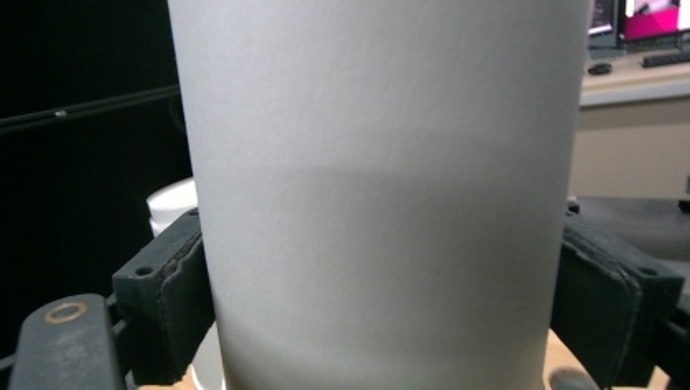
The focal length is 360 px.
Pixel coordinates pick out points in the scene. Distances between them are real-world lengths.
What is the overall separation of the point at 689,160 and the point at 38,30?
6.674ft

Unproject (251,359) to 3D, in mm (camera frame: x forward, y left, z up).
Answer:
(69, 18, -32)

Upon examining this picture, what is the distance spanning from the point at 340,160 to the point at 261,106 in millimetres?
14

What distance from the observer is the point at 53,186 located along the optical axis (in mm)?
1132

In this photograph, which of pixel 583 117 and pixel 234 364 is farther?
pixel 583 117

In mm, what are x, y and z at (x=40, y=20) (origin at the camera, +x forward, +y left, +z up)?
(1073, 921, 528)

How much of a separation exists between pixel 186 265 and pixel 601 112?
1442mm

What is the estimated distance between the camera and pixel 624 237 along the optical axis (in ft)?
4.999

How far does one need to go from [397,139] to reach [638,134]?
145.8 centimetres

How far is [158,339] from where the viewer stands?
67 millimetres

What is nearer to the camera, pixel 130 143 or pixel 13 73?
pixel 13 73

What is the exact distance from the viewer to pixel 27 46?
105.6 centimetres

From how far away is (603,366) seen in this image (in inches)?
2.72

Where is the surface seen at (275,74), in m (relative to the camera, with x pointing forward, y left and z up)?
(0.050, 0.010, 0.017)

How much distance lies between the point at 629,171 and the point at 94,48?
1.843 meters

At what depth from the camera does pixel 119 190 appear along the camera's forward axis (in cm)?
128.1

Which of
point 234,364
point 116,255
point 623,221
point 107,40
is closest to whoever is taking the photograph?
point 234,364

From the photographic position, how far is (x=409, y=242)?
0.054 metres

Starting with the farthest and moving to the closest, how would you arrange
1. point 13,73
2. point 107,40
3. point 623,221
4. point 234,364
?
1. point 623,221
2. point 107,40
3. point 13,73
4. point 234,364

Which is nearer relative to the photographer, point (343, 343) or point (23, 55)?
point (343, 343)

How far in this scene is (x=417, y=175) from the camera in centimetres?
5.1

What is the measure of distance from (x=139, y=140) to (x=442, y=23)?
1.481 metres

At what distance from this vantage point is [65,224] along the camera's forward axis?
1.173 m
